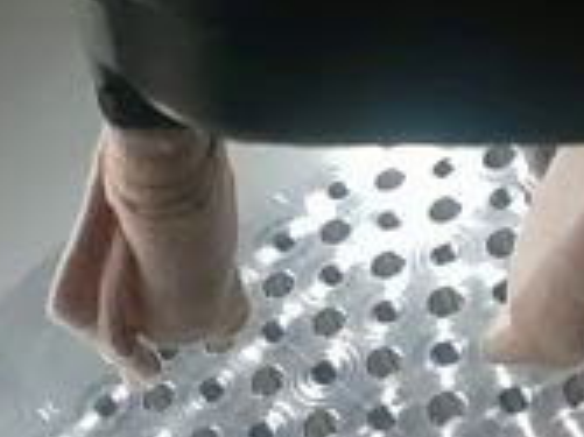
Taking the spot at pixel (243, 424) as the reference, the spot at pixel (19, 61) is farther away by 154.7 cm.
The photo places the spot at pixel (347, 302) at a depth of 25.0 cm.
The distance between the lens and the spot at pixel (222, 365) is 25.2 cm.
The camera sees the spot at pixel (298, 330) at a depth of 25.0 cm.
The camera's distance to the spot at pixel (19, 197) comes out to 153.6 cm.
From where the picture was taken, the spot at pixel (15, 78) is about 175.4 cm away.
